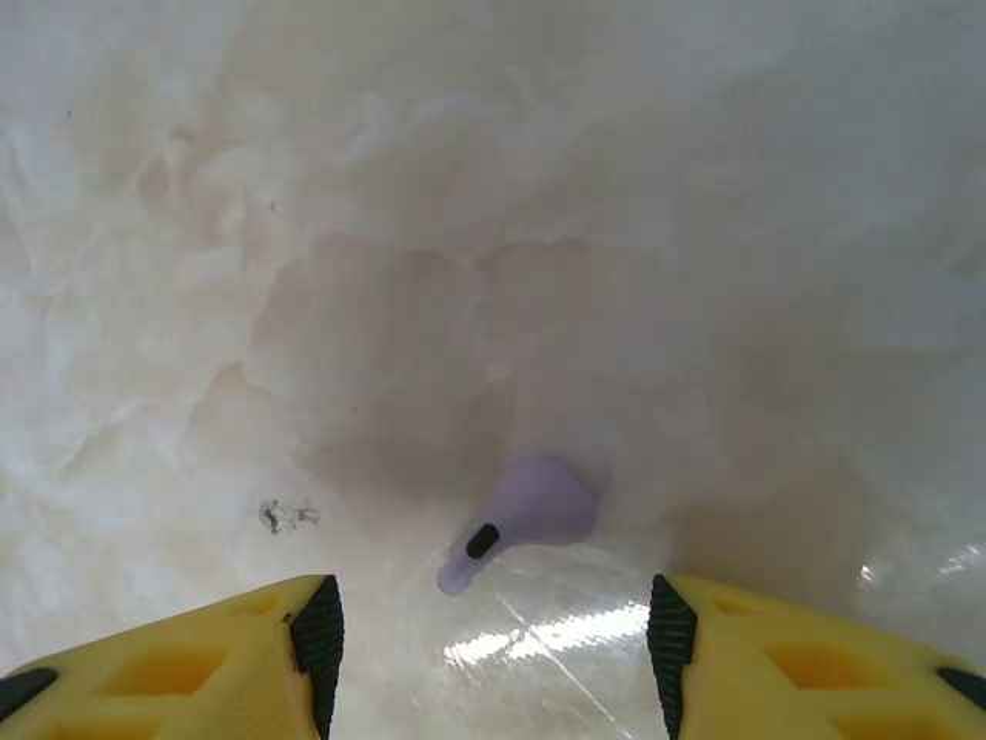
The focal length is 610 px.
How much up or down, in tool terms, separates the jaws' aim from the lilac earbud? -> Up: 1.0 centimetres
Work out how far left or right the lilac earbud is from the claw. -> Right: 0.7 centimetres
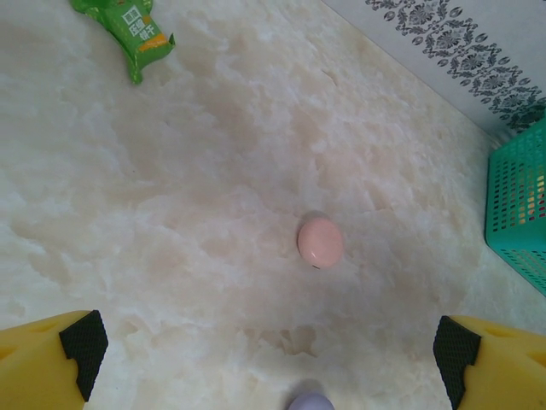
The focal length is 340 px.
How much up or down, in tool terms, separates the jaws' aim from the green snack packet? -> Up: 9.1 centimetres
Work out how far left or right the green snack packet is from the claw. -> Left: 11.7 centimetres
